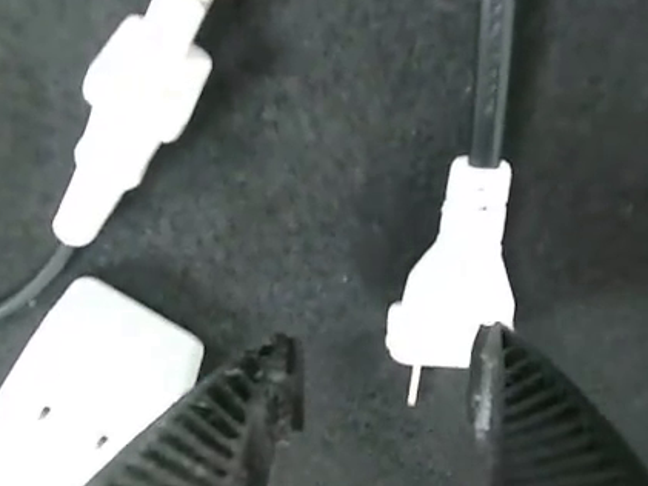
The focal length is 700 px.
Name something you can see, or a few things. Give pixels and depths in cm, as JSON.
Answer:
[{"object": "white rectangular outlet socket", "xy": [83, 394], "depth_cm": 12.9}, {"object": "small white two-prong plug", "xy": [460, 288], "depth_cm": 12.6}]

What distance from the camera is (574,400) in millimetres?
103

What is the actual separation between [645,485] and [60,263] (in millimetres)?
105

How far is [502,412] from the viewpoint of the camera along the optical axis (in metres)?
0.102

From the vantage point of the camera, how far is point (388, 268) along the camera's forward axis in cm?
13.2

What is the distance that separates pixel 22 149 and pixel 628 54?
103mm

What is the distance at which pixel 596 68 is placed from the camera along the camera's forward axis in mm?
111

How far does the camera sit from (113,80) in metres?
0.102

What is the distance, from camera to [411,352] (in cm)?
13.3

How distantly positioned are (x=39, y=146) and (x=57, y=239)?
0.061 ft

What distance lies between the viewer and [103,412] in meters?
0.130

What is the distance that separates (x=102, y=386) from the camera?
0.128 m

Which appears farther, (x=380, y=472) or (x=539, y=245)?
(x=380, y=472)

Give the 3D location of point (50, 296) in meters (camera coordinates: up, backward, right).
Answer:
(-0.011, -0.141, -0.054)

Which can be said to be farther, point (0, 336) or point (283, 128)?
point (0, 336)

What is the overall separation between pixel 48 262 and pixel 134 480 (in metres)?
0.058

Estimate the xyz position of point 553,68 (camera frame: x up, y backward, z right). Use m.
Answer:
(0.028, -0.112, 0.037)

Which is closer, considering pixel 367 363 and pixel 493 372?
pixel 493 372
